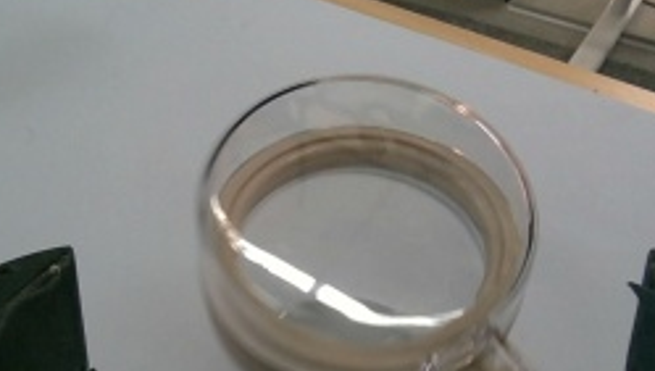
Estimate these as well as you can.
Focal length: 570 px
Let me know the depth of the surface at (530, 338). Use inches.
8.7

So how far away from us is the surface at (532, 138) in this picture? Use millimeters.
300

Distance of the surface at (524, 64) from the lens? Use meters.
0.374

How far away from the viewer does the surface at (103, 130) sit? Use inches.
11.8

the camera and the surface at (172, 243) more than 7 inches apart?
yes

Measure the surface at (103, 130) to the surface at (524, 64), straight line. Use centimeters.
25.7

